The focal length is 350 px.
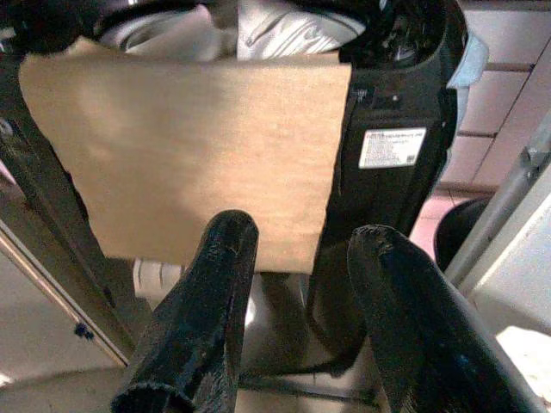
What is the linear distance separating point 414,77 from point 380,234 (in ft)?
0.93

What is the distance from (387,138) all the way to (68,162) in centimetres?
32.8

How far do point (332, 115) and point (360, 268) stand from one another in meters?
0.25

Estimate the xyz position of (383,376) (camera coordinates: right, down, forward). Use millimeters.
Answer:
(24, 38, 76)

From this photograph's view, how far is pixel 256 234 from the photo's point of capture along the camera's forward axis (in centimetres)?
10.1

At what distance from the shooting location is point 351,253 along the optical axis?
0.334 feet

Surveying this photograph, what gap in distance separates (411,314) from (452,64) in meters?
0.34

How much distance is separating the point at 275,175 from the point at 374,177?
112 mm

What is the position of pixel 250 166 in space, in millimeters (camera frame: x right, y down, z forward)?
(-24, -36, 347)

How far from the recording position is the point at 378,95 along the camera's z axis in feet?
1.06

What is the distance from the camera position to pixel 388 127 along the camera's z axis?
344mm

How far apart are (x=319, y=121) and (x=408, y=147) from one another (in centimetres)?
10.7

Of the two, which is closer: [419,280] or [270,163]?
[419,280]

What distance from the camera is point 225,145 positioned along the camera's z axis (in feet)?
1.09

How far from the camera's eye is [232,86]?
303 millimetres

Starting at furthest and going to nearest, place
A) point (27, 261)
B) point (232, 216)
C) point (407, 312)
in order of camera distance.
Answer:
1. point (27, 261)
2. point (232, 216)
3. point (407, 312)

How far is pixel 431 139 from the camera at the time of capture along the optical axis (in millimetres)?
359

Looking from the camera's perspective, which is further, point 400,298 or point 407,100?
point 407,100

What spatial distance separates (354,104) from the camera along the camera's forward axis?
12.74 inches

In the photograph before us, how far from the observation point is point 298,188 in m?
0.37

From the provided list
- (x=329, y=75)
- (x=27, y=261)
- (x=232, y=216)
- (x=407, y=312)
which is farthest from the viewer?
(x=27, y=261)

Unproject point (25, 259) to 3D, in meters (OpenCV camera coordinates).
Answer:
(-0.368, 0.084, 0.511)

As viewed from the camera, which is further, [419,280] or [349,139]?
[349,139]
